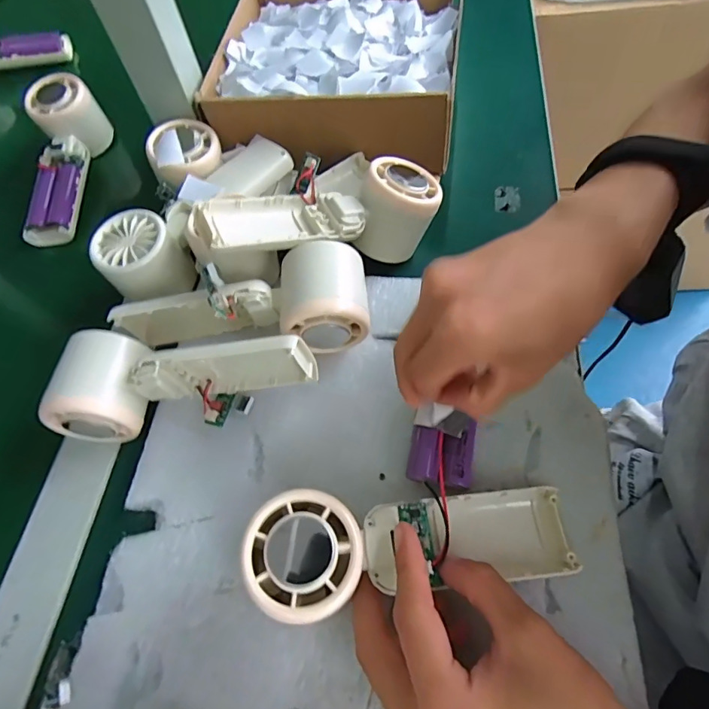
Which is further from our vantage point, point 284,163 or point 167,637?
point 284,163

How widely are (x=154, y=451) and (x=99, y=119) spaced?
0.351 meters

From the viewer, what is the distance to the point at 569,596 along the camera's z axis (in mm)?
238

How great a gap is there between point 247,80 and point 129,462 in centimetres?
30.3

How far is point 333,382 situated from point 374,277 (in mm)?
88

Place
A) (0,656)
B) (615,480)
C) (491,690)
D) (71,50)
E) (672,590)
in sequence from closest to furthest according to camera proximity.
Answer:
1. (491,690)
2. (0,656)
3. (672,590)
4. (615,480)
5. (71,50)

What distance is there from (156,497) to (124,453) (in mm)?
43

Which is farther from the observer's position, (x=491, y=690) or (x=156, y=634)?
(x=156, y=634)

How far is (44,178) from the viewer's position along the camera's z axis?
0.410 meters

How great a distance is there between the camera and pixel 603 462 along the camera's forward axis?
264mm

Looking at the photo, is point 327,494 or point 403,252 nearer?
point 327,494

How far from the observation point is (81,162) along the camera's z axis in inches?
16.74

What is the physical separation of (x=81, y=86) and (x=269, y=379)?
35.9cm

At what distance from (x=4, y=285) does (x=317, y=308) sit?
623 mm

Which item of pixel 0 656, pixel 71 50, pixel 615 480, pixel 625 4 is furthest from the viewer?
pixel 625 4

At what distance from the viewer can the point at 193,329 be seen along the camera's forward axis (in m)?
0.331

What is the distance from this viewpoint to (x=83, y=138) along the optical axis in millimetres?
435

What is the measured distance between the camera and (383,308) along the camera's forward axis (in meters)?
0.328

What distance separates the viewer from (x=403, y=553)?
0.216 metres

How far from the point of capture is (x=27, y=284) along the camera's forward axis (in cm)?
67.3

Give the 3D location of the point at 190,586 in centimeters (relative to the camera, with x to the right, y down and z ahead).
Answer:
(-9.0, 12.7, 25.4)

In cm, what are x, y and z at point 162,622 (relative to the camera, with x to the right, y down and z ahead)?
(-10.3, 14.3, 24.8)

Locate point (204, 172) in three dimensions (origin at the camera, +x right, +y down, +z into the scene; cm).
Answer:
(-11.7, -14.3, 35.9)
